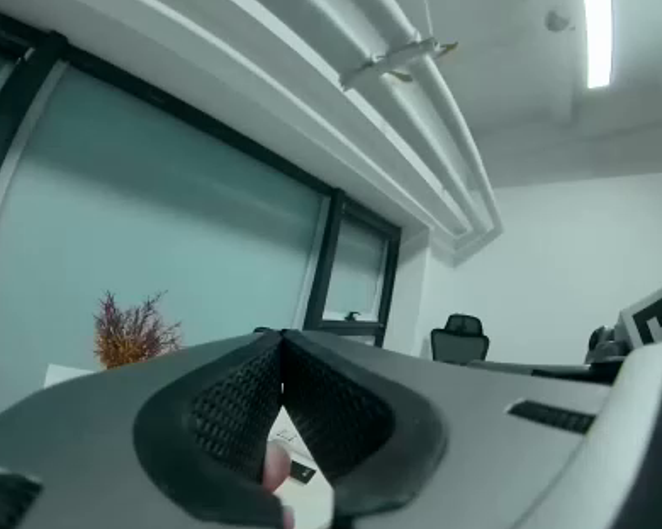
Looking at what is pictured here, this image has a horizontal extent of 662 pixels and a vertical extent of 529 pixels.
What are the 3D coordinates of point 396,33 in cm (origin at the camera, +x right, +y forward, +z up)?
(26.0, 64.8, 75.4)

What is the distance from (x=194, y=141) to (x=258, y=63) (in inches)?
18.38

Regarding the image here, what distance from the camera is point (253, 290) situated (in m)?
1.330

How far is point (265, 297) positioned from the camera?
4.572 feet

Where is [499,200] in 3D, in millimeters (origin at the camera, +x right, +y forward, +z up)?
(1904, 2643, 618)

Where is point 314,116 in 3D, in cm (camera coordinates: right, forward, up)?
(-5.7, 106.9, 69.1)

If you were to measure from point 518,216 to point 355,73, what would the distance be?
2544 mm

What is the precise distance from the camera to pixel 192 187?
100.6 centimetres

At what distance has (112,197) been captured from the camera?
755mm

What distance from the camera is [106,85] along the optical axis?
0.621 metres

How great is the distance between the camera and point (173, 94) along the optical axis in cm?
79.4

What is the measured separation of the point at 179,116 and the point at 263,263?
2.830 ft

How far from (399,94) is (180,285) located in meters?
1.312

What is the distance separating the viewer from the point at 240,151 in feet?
3.804

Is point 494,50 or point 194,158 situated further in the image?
point 494,50

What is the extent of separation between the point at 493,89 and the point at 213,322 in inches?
128.84

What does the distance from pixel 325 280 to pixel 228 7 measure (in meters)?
1.469

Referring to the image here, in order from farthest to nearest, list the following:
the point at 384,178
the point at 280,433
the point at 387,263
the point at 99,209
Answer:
1. the point at 387,263
2. the point at 384,178
3. the point at 99,209
4. the point at 280,433

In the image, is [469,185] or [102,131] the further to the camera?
[469,185]

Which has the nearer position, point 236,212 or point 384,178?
point 236,212

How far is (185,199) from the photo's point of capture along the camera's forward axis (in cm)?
99.0

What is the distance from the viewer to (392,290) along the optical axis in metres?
2.281

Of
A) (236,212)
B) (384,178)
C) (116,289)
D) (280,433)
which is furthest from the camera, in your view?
(384,178)
